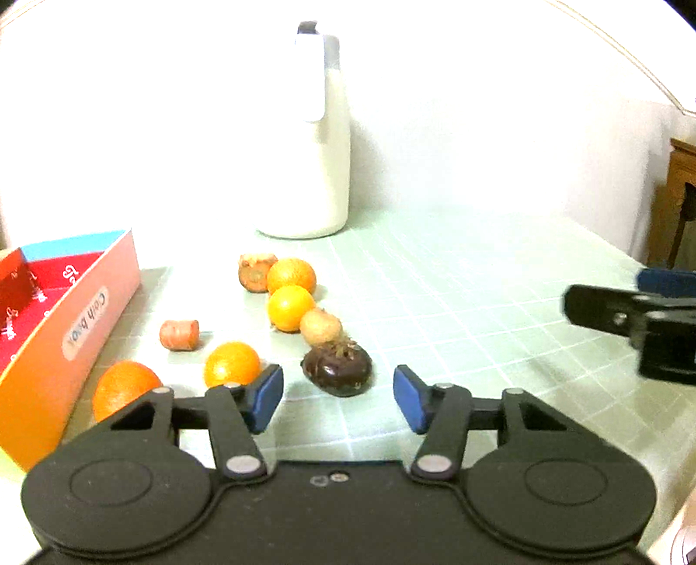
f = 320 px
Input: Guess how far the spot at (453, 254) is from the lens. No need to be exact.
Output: 14 inches
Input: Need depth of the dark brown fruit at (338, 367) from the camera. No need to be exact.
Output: 7 inches
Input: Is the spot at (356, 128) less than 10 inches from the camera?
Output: No
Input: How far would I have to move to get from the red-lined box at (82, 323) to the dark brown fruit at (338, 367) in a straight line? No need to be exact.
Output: 7 inches
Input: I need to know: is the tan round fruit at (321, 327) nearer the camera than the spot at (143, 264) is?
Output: Yes
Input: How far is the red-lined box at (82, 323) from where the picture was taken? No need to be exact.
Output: 6 inches
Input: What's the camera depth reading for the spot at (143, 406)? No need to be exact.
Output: 3 inches
